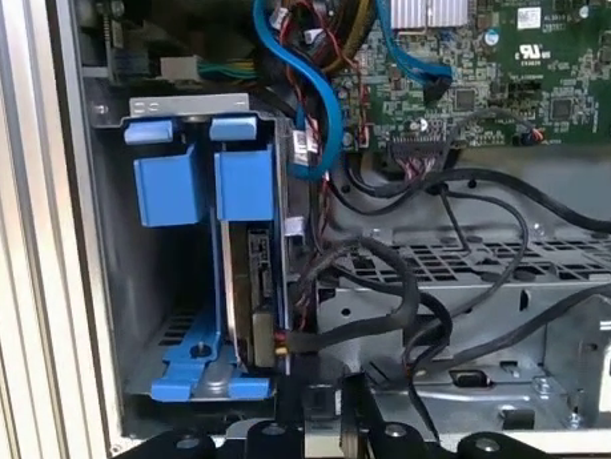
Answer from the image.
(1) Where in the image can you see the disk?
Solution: <254, 273>
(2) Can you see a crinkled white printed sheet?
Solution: No.
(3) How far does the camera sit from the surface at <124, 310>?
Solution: The depth of the surface at <124, 310> is 8.9 inches.
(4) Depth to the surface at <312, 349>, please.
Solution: From the lens, the surface at <312, 349> is about 8.1 inches away.
